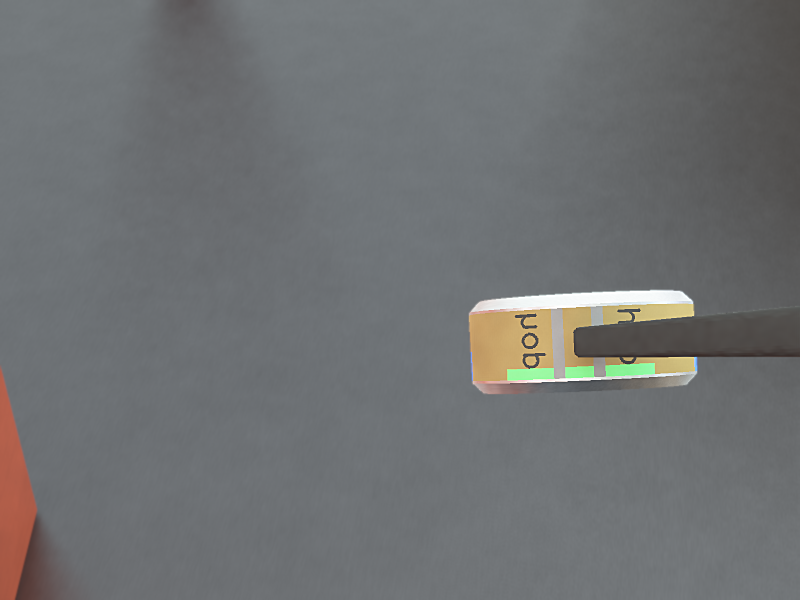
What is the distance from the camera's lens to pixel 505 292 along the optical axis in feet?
6.824

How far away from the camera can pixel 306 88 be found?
2518 millimetres

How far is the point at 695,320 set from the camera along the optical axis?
475mm

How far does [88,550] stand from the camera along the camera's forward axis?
1717 mm

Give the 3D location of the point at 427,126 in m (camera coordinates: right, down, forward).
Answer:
(0.046, -0.292, 2.420)

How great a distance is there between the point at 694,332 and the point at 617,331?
2.8cm

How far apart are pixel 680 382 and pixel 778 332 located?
0.074 m

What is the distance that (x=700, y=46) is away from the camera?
261.4 cm

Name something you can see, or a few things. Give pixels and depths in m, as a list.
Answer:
- can (545, 343): 0.512 m

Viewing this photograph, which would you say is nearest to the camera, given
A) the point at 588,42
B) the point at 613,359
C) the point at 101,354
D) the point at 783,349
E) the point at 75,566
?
the point at 783,349

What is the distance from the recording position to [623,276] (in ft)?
6.907

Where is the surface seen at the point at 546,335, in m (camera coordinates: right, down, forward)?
(0.052, 0.013, 0.512)

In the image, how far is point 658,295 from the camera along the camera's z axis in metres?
0.519

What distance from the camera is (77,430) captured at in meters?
1.873

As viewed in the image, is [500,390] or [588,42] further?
[588,42]

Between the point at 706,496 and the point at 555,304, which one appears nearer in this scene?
the point at 555,304

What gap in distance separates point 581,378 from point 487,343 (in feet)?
0.133

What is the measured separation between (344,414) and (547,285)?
390 mm
